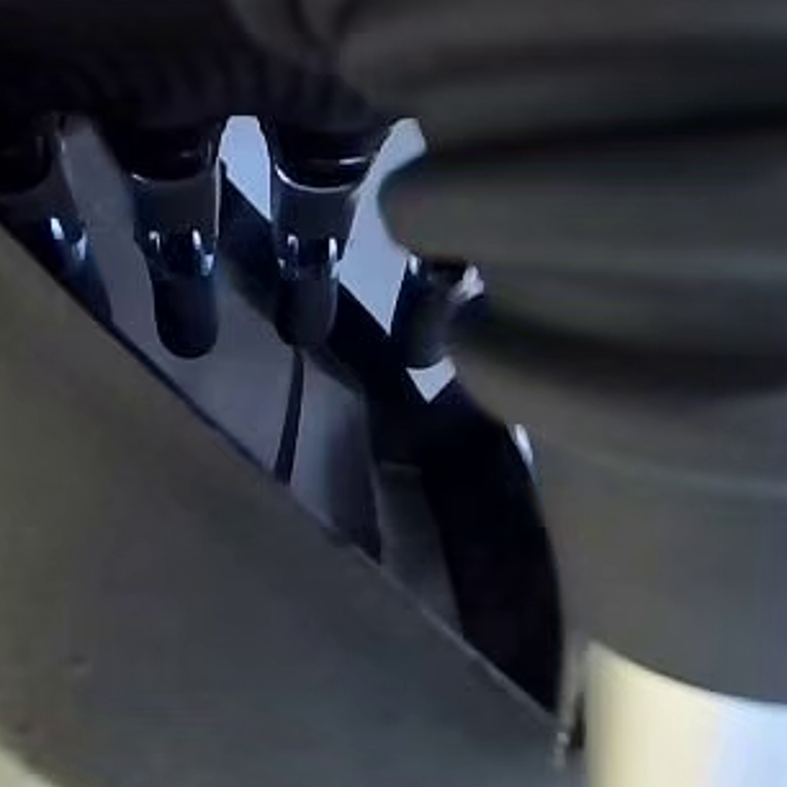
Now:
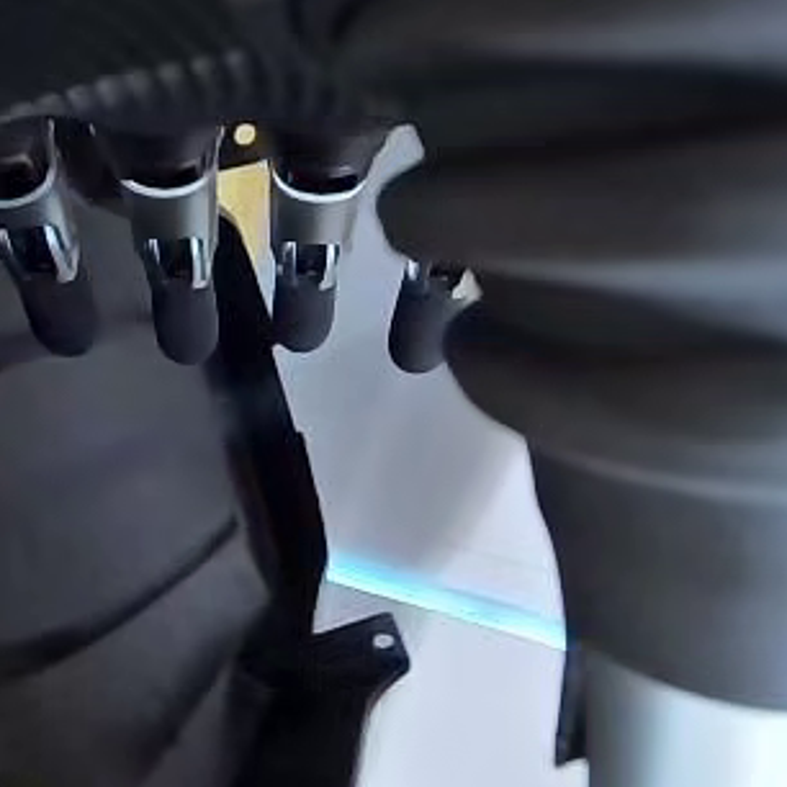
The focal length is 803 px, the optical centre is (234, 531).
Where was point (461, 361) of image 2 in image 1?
on the gripper
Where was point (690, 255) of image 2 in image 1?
on the gripper
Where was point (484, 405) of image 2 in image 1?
on the gripper
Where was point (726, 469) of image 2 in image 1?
on the gripper
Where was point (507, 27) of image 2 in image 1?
on the gripper
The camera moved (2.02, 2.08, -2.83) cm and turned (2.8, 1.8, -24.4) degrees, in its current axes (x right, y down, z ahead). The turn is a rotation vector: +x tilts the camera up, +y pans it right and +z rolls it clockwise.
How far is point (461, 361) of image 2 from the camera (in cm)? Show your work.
In image 1: it moves with the camera, so can't triangulate
Depth ≈ 6.7 cm
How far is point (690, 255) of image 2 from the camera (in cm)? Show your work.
In image 1: it moves with the camera, so can't triangulate
Depth ≈ 4.7 cm
